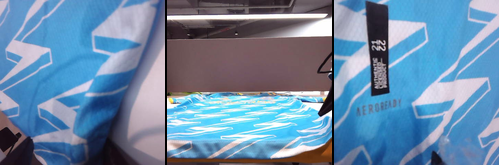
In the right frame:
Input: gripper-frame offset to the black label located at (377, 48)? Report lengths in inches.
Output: Right 0.0 inches; up 1.8 inches; forward 1.5 inches
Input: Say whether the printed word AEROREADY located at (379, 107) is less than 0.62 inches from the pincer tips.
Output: No
